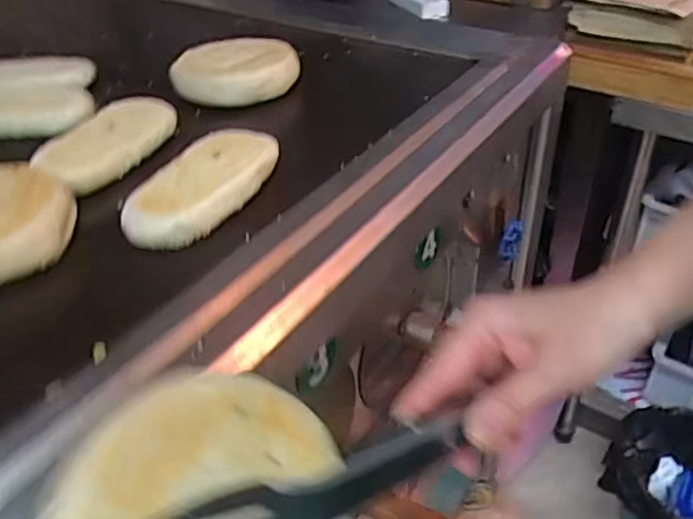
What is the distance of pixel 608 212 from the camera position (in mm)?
1152

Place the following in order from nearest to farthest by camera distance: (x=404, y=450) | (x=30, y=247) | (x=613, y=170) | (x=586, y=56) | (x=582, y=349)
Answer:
(x=404, y=450)
(x=582, y=349)
(x=30, y=247)
(x=586, y=56)
(x=613, y=170)

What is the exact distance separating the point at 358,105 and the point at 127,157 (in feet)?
0.875

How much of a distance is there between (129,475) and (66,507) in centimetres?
2.1

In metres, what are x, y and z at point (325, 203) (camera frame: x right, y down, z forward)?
(-0.016, -0.042, 0.496)

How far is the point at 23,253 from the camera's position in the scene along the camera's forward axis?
433 mm

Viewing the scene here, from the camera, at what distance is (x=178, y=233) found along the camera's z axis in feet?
1.507

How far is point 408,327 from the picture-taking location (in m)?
0.713

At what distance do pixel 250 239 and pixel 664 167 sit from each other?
93.6 centimetres

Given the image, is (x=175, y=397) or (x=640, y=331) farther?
(x=640, y=331)

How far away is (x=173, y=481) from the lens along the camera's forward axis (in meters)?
0.227

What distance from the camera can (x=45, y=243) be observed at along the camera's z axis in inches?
17.29

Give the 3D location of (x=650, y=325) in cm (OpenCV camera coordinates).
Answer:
(15.6, 3.4, 33.4)

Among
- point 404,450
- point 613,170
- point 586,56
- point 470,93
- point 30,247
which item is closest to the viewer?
point 404,450

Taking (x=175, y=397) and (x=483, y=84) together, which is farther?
(x=483, y=84)

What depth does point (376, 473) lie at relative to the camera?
284mm

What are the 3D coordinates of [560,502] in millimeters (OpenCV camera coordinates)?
(436, 496, 1333)

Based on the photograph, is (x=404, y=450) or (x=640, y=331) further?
(x=640, y=331)

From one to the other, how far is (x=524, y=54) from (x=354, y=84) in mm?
192

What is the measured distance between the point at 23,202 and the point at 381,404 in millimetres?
432

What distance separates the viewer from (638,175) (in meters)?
0.979

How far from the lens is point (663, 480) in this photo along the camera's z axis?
1197 millimetres

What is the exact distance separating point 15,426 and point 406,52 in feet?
1.886
